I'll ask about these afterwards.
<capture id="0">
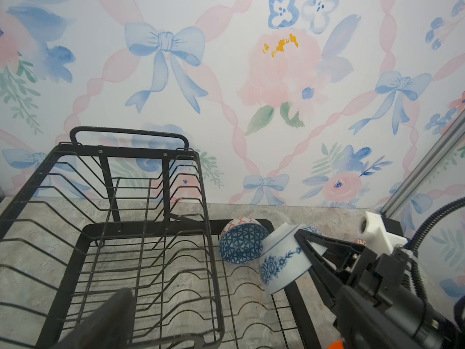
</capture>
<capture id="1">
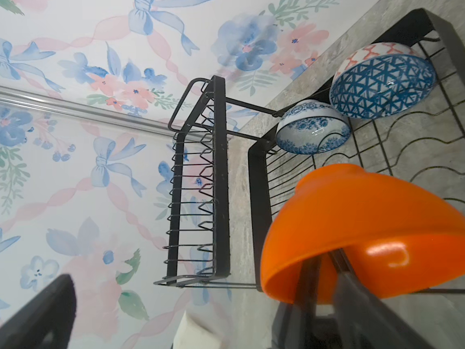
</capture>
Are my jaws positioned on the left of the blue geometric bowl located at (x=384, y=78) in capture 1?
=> yes
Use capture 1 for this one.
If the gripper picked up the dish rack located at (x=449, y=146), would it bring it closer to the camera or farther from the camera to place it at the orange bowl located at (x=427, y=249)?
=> closer
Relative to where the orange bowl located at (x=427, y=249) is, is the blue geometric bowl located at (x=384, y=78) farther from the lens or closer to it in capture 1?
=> farther
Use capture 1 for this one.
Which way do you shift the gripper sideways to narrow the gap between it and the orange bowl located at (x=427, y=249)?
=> right
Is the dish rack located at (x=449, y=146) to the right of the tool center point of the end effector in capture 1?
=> yes
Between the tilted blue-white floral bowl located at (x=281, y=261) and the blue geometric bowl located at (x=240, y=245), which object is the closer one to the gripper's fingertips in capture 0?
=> the tilted blue-white floral bowl
